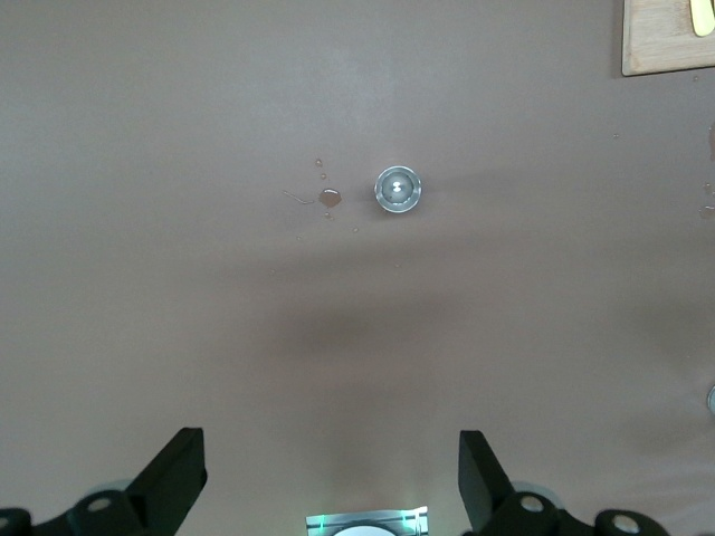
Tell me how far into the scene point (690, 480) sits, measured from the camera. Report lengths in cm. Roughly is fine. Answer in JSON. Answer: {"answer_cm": 69}
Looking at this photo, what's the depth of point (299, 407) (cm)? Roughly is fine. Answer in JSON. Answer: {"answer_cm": 65}
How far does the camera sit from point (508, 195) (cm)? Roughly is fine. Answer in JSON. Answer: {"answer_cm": 57}
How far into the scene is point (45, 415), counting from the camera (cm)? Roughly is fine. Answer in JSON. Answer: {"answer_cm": 64}
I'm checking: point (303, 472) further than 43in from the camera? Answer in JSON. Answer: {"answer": false}
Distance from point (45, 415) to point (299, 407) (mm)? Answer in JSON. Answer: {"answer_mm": 383}
